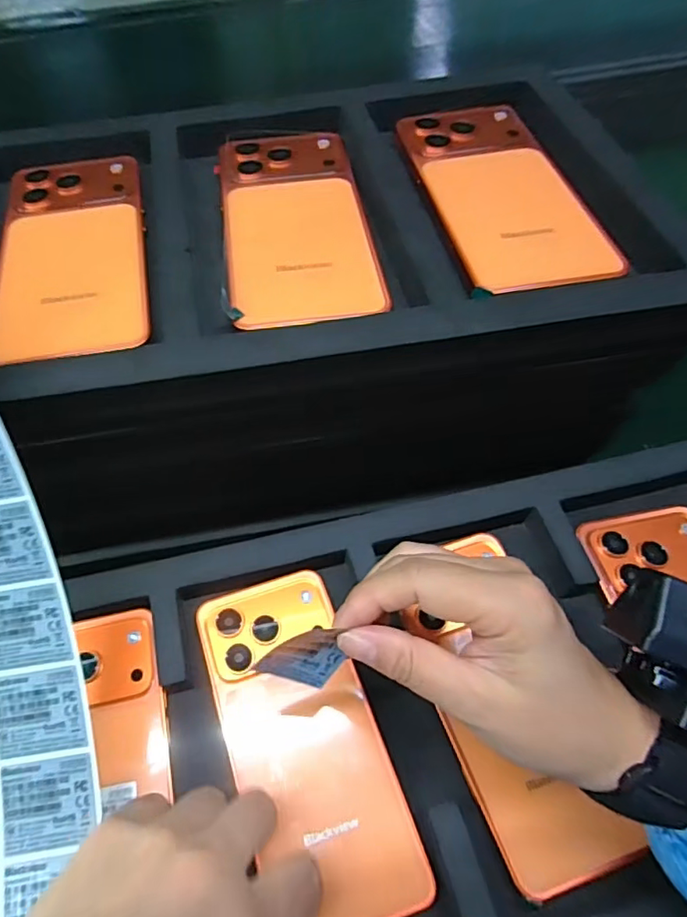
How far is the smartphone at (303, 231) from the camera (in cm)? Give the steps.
Edge pixels: (302, 134), (302, 325)
Physical span across the view ≈ 10.2 cm
Span in the image = 325 − 134 = 191 px
Focal length ≈ 540 px
Distance = focal length × physical span / span in the image = 540 × 10.2 / 191 = 28.8 cm
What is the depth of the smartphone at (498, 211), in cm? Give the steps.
Edge pixels: (397, 122), (627, 273)
Physical span across the view ≈ 14.9 cm
Span in the image = √((627 − 397)² + (273 − 122)²) = 275 px
Distance = focal length × physical span / span in the image = 540 × 14.9 / 275 = 29.3 cm
